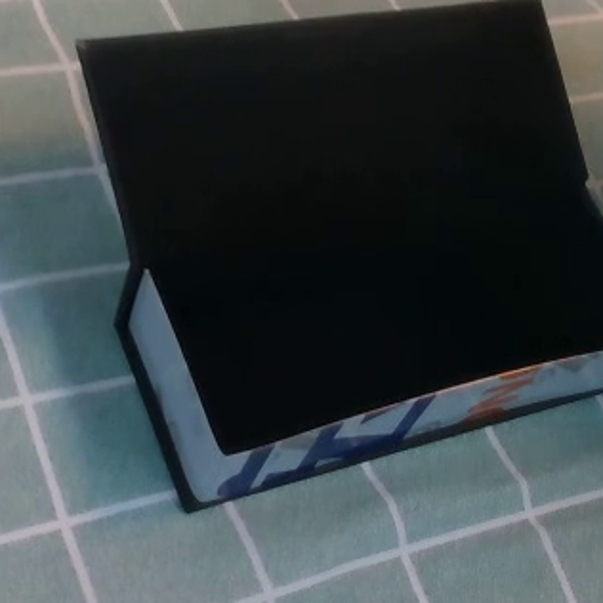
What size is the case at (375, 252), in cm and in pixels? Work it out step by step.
Real size ≈ 13.8 cm
Edges: (309, 20), (430, 440)
Apparent size = √((430 - 309)² + (440 - 20)²) = 437 px
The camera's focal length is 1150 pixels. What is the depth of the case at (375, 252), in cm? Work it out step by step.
Distance = focal length · real size / apparent size = 1150 · 13.8 / 437 = 36.3 cm
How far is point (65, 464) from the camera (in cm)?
33.7
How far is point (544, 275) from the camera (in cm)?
37.0
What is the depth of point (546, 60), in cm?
38.7
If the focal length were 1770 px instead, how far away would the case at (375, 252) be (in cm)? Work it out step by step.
Distance = focal length · real size / apparent size = 1770 · 13.8 / 437 = 55.9 cm
